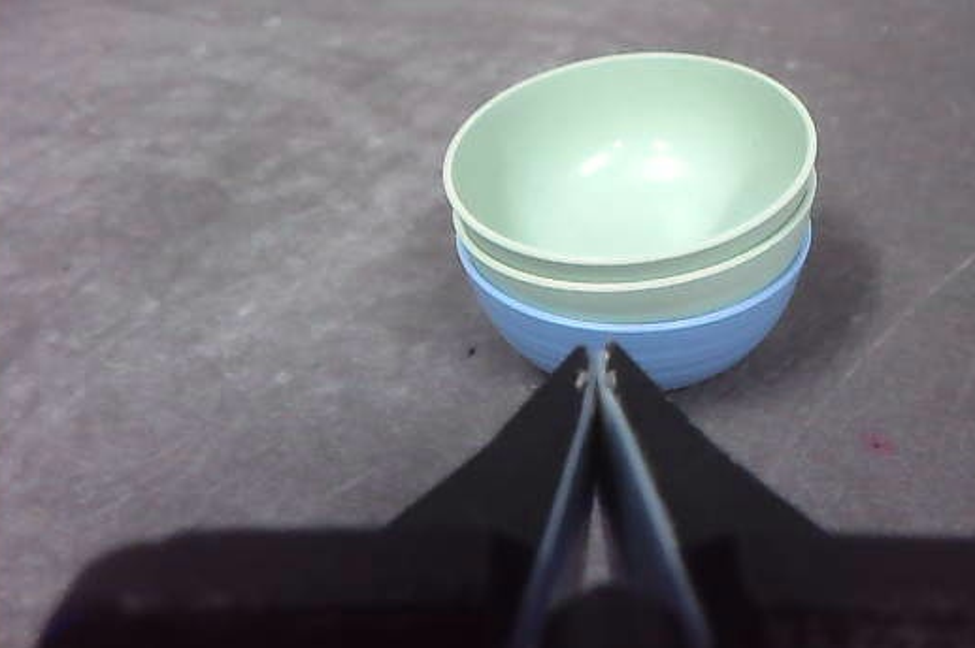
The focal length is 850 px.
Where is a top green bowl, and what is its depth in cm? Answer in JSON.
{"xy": [623, 168], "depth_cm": 38.3}
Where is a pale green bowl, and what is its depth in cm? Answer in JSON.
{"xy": [706, 291], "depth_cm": 27.2}
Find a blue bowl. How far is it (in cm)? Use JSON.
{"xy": [681, 353], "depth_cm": 28.4}
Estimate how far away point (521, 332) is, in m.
0.292
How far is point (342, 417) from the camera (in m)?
0.322
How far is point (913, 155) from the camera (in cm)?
46.7
